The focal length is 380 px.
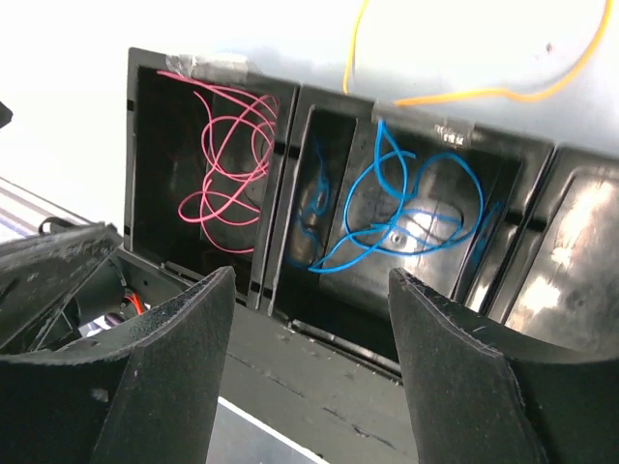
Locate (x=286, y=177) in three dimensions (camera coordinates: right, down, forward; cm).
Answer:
(-1.5, -3.2, 20.9)

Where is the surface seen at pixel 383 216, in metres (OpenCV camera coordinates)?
(0.050, -0.013, 0.272)

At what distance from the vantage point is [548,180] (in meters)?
0.158

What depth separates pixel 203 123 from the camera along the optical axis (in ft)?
0.986

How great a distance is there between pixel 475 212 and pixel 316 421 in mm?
239

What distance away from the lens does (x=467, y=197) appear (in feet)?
0.807

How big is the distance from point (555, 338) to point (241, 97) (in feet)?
0.905

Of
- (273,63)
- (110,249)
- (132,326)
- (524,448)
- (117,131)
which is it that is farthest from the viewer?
(117,131)

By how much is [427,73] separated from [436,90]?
0.012 m

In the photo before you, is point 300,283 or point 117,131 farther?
point 117,131

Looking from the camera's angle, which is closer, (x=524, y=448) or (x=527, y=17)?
(x=524, y=448)

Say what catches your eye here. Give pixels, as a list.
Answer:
- blue cables (397, 212)

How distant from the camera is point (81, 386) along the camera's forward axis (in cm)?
5.2

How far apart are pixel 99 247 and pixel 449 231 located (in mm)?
208

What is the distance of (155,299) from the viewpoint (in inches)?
15.48

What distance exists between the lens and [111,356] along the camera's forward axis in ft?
0.217

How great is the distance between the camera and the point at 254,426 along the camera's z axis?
0.387 metres

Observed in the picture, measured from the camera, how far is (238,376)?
376mm
